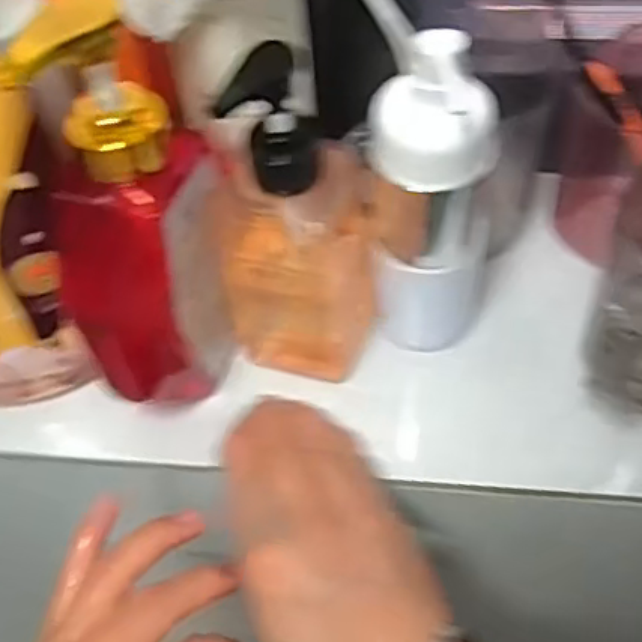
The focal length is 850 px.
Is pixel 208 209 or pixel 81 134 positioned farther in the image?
pixel 208 209

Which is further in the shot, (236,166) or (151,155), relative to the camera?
(236,166)

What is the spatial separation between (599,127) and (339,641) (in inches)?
10.06

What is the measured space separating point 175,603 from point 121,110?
18.7 cm

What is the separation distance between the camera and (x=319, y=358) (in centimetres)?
43.4

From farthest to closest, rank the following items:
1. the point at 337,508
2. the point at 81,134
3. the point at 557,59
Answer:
the point at 557,59 > the point at 337,508 > the point at 81,134

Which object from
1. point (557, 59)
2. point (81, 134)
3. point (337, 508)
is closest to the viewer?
point (81, 134)

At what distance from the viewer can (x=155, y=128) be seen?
0.313m

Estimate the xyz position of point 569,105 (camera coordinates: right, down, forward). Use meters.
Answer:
(0.116, -0.101, 0.396)

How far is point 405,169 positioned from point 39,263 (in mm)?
155

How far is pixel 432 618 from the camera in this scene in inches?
13.23

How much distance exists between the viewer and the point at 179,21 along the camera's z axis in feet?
1.080

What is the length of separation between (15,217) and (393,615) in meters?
0.210

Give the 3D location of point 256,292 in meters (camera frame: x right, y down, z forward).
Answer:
(-0.031, -0.014, 0.412)

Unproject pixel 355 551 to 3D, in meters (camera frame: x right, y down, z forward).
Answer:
(0.013, 0.088, 0.335)

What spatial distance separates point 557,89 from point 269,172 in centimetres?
15.1

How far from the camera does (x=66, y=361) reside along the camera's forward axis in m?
0.402

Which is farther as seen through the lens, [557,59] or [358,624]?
[557,59]

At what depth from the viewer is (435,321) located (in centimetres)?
41.8

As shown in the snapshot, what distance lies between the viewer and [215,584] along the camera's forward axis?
34.4cm

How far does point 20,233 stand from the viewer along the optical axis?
0.336 m

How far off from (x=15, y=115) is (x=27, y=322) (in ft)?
0.338

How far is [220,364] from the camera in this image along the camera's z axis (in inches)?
16.65
